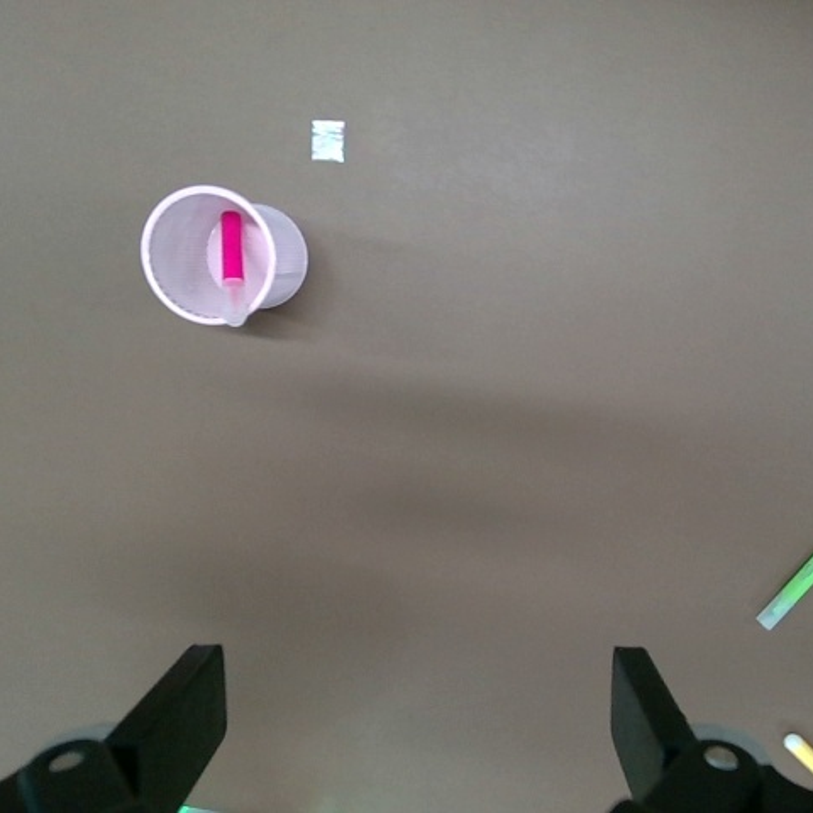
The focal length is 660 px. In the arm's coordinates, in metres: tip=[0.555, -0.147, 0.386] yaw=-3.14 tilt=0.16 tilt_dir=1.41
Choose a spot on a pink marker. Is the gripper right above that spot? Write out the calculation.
Pink marker: pixel (232, 283)
Spot straight below the gripper: (461, 371)
Gap right in the picture ≈ -0.151 m
Gap up in the picture ≈ 0.079 m
Picture right, in the arm's axes = (cos(yaw), sin(yaw)) = (cos(-3.14), sin(-3.14)) = (-1.000, -0.002)
Picture up, in the arm's axes = (-sin(yaw), cos(yaw)) = (0.002, -1.000)
Move = gap right × picture right + gap up × picture up = -0.151 × (-1.000, -0.002) + 0.079 × (0.002, -1.000) = (0.151, -0.079) m
New position = tip + move = (0.555, -0.147) + (0.151, -0.079) = (0.706, -0.226) m
Distance to move = √(0.151² + (-0.079)²) = 0.170 m
Lined up (within 0.02 m)? 0.170 ≥ 0.02, so no
